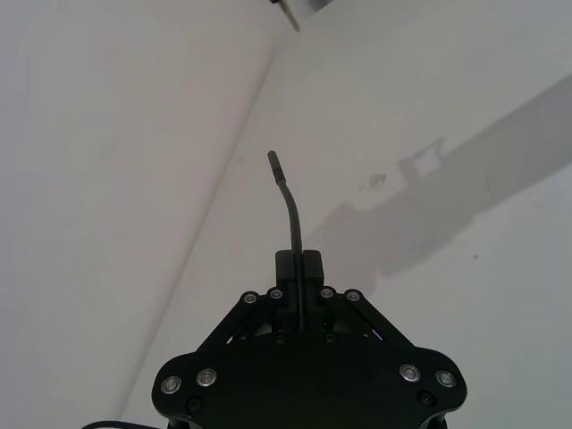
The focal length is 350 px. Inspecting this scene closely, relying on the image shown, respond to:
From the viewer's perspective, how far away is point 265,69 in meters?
0.78

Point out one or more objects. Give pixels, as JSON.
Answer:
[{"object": "cord", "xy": [292, 210]}]

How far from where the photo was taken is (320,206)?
36.9 cm

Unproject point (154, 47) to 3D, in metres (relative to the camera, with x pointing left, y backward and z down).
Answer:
(0.211, -0.561, -0.270)

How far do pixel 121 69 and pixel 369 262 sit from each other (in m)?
0.46

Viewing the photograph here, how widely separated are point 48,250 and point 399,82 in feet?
1.50

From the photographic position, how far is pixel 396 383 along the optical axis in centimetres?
9.8

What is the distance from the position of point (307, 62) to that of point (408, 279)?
53.3 centimetres

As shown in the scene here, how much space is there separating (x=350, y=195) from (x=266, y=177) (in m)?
0.17

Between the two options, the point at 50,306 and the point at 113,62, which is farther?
the point at 113,62

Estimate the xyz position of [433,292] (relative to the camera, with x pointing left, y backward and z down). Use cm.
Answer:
(-10.0, -23.8, 5.2)

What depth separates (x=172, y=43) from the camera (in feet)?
1.94

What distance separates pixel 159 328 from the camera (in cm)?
43.8

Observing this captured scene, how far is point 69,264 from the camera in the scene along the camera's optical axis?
408 millimetres

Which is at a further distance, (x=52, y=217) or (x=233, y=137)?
(x=233, y=137)

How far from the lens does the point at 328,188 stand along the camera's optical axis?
38.0 cm

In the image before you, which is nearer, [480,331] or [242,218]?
[480,331]

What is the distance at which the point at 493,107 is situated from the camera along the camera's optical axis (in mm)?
311
